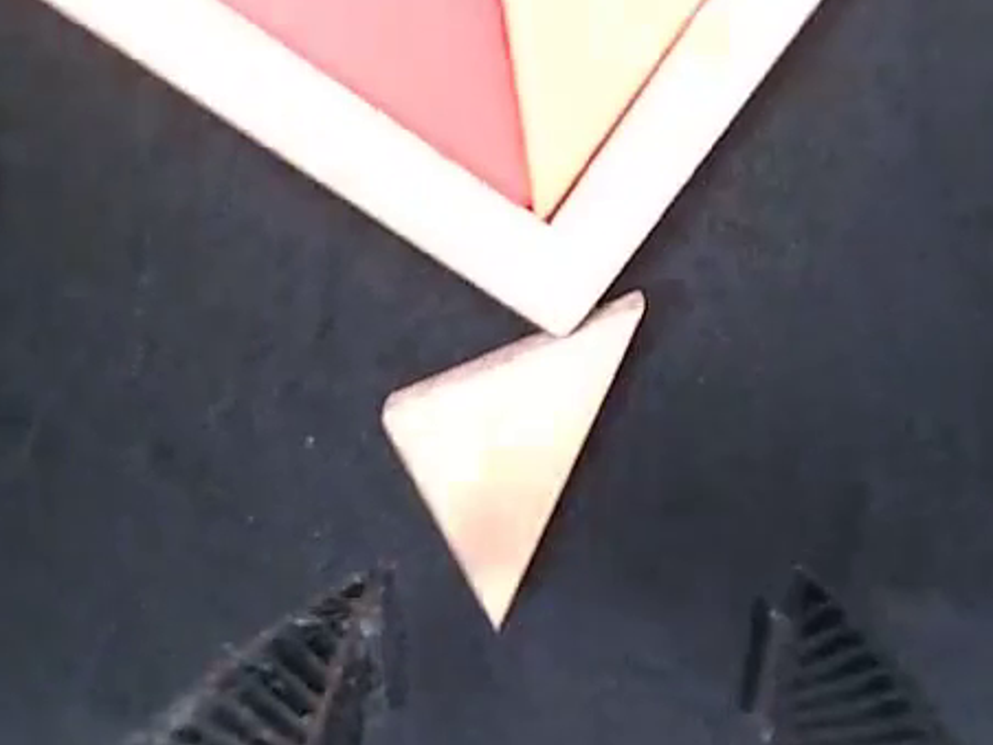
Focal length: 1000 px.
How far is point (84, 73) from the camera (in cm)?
11.5
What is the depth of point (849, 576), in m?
0.136
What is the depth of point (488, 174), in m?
0.113
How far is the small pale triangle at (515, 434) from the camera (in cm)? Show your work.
Physical size ≈ 2.3 cm
Edges: (409, 387), (573, 461)
Size in pixels = √((573 − 409)² + (461 − 387)²) = 180 px
Distance from the camera = focal length × physical size / size in pixels = 1000 × 2.3 / 180 = 12.8 cm
